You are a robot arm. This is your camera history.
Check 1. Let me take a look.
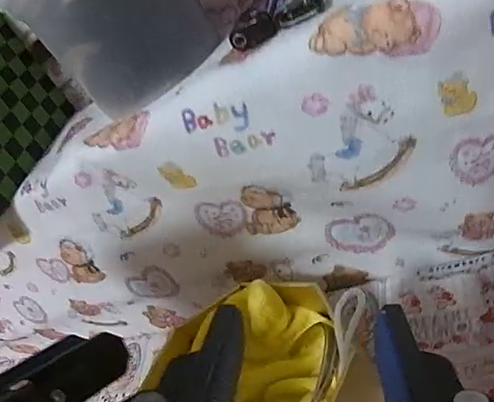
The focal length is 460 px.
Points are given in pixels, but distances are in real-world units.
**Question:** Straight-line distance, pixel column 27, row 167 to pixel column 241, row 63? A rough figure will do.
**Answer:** 18 cm.

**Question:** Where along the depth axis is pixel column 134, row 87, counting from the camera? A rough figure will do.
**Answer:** 21 cm.

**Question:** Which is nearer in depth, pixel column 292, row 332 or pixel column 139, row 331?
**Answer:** Pixel column 292, row 332.

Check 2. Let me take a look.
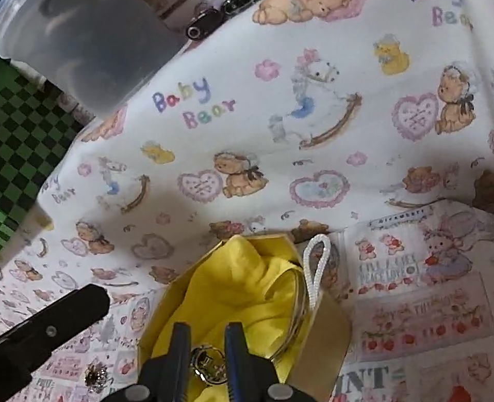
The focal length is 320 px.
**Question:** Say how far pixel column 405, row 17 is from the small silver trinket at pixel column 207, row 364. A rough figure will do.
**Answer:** 21 cm.

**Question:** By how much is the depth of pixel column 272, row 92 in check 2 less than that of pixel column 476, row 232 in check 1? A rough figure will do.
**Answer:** 7 cm.

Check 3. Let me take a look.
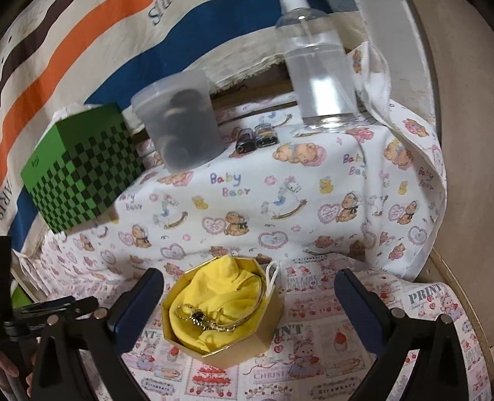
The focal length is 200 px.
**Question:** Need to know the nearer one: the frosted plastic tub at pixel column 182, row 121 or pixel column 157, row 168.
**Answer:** The frosted plastic tub at pixel column 182, row 121.

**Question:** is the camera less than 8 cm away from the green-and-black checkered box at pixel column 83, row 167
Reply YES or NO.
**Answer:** NO.

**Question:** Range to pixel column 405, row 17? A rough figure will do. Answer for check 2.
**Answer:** 11 cm.

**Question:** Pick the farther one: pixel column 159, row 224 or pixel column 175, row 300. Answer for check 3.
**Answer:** Pixel column 159, row 224.

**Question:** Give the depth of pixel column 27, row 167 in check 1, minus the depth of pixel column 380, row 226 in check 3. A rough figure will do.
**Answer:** 9 cm.

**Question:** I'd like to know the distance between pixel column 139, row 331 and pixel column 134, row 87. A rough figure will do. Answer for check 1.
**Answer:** 19 cm.

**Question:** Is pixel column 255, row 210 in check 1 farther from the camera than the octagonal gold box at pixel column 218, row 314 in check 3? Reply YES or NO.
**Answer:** YES.

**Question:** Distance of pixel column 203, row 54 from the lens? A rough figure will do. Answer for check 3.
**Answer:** 20 cm.

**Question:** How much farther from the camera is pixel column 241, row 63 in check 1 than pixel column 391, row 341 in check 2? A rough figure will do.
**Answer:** 5 cm.

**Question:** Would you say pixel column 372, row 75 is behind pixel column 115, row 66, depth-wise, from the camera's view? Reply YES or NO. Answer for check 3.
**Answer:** NO.

